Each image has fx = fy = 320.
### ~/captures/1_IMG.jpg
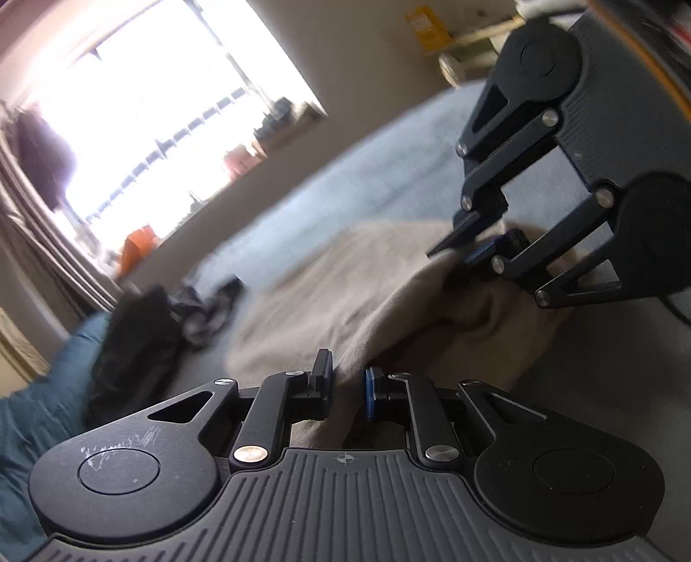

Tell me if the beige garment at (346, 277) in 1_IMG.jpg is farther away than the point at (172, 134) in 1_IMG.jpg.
no
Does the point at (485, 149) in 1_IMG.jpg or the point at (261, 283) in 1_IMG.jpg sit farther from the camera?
the point at (261, 283) in 1_IMG.jpg
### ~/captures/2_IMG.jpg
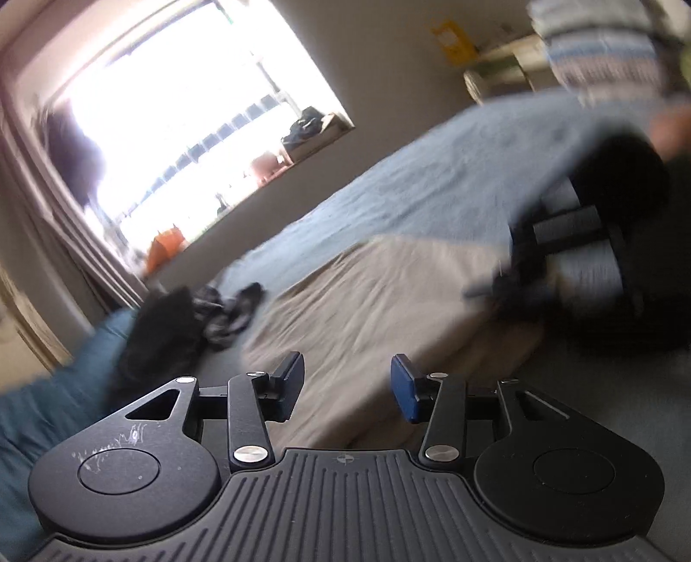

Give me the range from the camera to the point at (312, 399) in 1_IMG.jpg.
~10cm
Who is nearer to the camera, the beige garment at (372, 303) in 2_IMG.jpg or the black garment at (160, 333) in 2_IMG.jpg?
the beige garment
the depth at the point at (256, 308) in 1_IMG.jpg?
~31cm
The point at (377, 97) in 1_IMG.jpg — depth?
~151cm
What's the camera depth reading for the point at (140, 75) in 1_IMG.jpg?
~156cm
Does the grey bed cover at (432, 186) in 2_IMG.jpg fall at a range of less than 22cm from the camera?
no
